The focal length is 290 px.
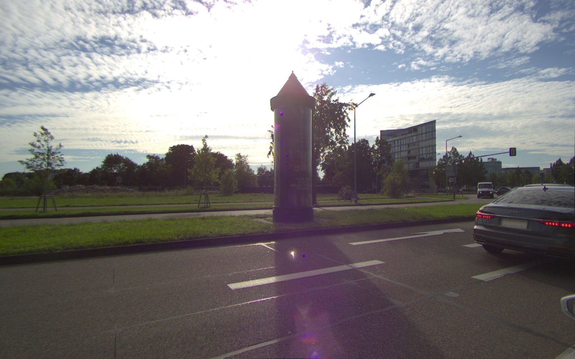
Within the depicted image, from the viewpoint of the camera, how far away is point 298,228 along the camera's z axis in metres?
8.57

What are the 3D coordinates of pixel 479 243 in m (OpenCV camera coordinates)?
(3.66, 1.14, 5.69)

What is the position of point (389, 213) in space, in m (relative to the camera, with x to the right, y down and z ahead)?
(4.11, 1.26, 12.14)

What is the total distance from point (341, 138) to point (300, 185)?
18.4 metres

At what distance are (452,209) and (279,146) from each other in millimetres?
9142

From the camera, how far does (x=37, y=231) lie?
24.1 ft

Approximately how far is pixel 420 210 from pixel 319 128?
13.0m

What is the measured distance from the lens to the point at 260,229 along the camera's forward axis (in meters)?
8.00

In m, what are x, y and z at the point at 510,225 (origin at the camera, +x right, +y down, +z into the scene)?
(3.95, 0.75, 5.27)

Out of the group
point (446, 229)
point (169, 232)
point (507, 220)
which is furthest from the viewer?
point (446, 229)

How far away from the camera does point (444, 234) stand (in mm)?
8621

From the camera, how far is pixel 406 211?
12663 mm

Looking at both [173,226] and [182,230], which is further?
[173,226]

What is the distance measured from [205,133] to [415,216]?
16424mm

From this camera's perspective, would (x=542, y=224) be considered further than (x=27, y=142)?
No

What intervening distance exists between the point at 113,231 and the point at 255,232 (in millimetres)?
3441

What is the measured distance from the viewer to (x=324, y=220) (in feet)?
32.5

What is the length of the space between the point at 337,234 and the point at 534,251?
4473 millimetres

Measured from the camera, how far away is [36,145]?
17.1m

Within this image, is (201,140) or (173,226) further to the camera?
(201,140)

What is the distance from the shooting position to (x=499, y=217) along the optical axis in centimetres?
539

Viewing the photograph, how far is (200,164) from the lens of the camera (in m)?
21.8

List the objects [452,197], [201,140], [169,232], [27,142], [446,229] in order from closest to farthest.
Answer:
[169,232] < [446,229] < [27,142] < [201,140] < [452,197]
